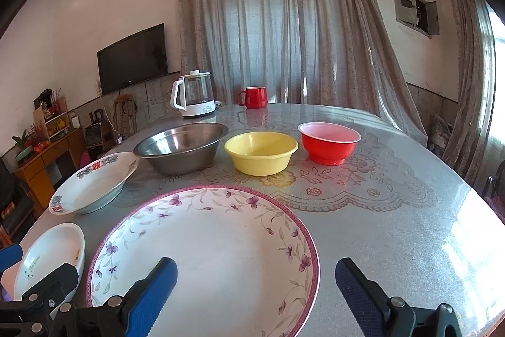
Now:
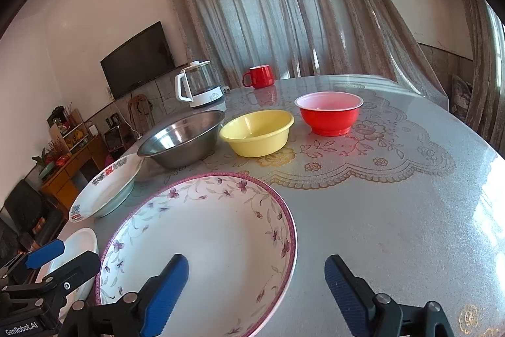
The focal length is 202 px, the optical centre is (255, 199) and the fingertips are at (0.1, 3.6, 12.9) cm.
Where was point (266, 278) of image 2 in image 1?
[285, 290]
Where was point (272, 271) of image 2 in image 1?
[291, 284]
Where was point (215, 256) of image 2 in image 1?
[226, 268]
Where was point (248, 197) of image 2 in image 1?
[259, 213]
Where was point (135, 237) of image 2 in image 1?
[130, 241]
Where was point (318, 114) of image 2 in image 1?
[320, 143]
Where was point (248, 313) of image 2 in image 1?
[273, 324]
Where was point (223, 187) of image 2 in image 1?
[231, 200]
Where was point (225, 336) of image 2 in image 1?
out of view
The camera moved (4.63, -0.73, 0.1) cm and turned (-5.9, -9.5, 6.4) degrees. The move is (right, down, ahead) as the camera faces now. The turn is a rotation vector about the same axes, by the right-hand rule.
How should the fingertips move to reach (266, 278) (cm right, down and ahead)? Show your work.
In image 1: (285, 290)
Lens distortion: small
With the camera's turn undone = (285, 290) rotated by (5.9, 9.5, -6.4) degrees = (327, 264)
Shift in x = 327 - 266 = 61 px
Pixels from centre = 327 - 255 = 72 px
Depth = (focal length * move right - pixels from centre * move ahead) / shift = (202 * 4.63 - 72 * 0.1) / 61 = (935.26 - 7.2) / 61 = 928.06 / 61 = 15.2 cm
Right of the camera: about 0.8 cm
Down from the camera: about 6.2 cm
Offset = (right, down, depth) - fingertips = (0.8, 6.2, 15.2) - (0.1, 3.6, 12.9) = (0.7, 2.6, 2.3) cm
If I closed now, would that point be between the fingertips? no
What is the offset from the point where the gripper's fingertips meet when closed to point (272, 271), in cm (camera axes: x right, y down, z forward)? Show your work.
In image 1: (291, 284)
Lens distortion: small
With the camera's turn undone = (291, 284) rotated by (5.9, 9.5, -6.4) degrees = (333, 257)
Shift in x = 333 - 272 = 61 px
Pixels from centre = 333 - 255 = 78 px
Depth = (focal length * move right - pixels from centre * move ahead) / shift = (202 * 4.63 - 78 * 0.1) / 61 = (935.26 - 7.8) / 61 = 927.46 / 61 = 15.2 cm
Right of the camera: about 1.3 cm
Down from the camera: about 5.7 cm
Offset = (right, down, depth) - fingertips = (1.3, 5.7, 15.2) - (0.1, 3.6, 12.9) = (1.2, 2.1, 2.3) cm
If I closed now, would that point be between the fingertips? no
